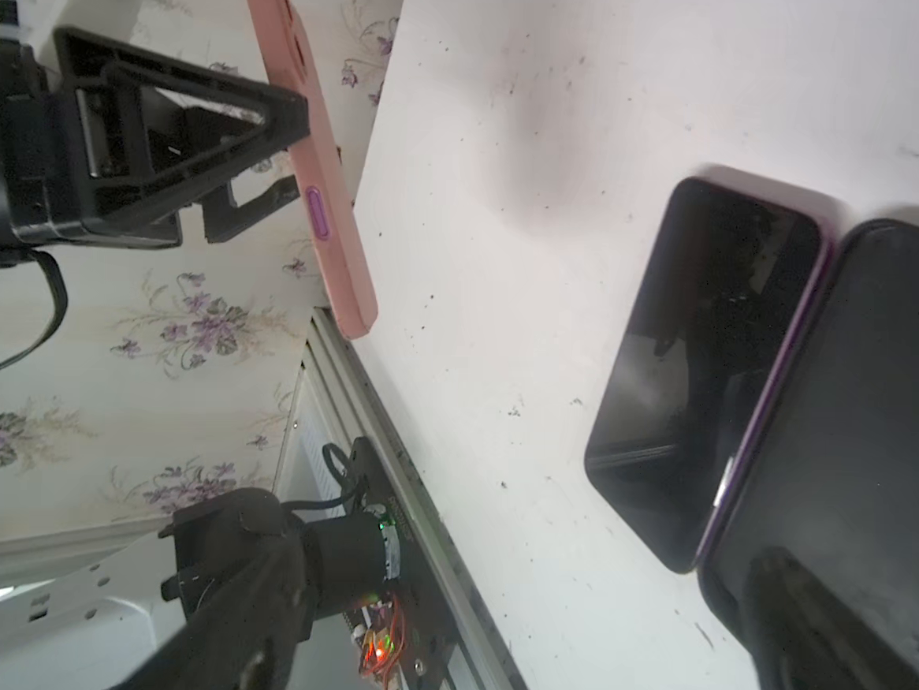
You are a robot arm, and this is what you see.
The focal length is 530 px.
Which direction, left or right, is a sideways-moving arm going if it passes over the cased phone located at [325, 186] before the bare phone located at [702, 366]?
right

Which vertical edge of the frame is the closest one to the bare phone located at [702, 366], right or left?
right

